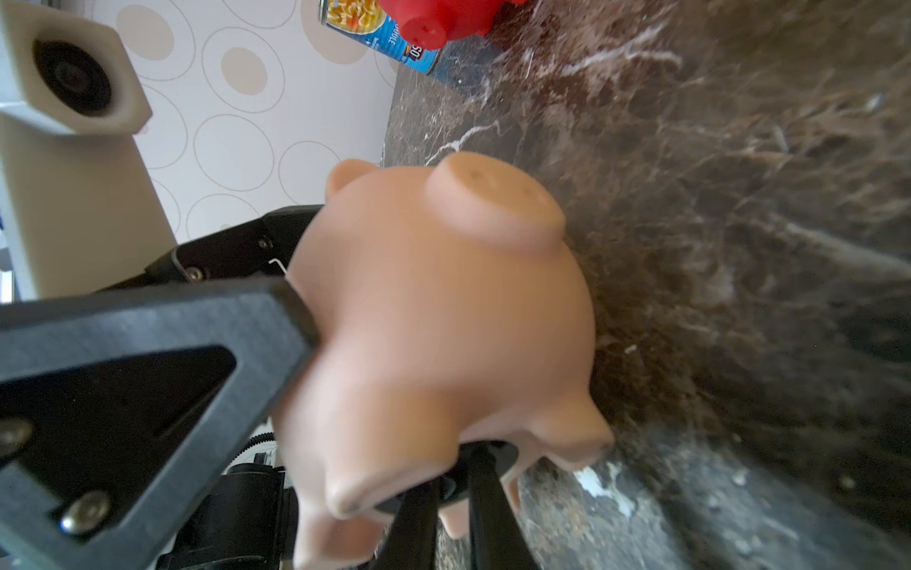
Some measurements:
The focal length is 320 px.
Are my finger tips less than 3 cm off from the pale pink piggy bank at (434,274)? No.
